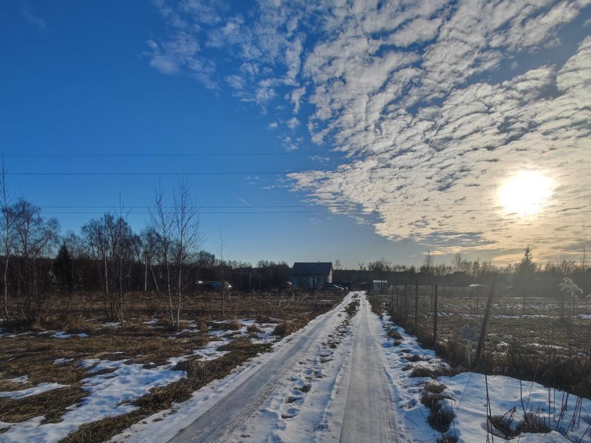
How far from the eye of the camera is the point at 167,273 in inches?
600

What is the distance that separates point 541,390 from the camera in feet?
17.6

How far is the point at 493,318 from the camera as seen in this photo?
63.8 feet

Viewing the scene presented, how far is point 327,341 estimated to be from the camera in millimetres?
11734

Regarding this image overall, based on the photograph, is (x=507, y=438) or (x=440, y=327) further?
(x=440, y=327)

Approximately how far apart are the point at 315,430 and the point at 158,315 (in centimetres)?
1775

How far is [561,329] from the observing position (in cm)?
1432

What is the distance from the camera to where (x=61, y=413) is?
17.9 ft

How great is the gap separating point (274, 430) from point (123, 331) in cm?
1176

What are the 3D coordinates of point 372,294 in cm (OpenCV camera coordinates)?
(1347, 1265, 5514)

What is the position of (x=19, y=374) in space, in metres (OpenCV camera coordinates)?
(-5.96, 3.36, 7.97)

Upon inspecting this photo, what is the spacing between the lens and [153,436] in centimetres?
453

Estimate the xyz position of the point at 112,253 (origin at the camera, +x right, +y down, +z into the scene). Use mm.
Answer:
(-8829, 1617, 17288)

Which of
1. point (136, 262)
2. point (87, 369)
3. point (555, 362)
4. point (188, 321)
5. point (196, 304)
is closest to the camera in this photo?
point (555, 362)

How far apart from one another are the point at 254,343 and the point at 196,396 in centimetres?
535

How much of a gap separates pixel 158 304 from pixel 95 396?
21728 millimetres

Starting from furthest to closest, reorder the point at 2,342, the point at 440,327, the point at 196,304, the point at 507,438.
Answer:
the point at 196,304 → the point at 440,327 → the point at 2,342 → the point at 507,438

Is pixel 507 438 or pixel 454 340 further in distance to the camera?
pixel 454 340

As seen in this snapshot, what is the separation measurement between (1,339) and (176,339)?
19.5ft

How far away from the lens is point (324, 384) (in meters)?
6.84

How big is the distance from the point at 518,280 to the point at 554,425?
215 ft

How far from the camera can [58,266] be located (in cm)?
3405

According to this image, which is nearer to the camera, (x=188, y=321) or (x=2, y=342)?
(x=2, y=342)
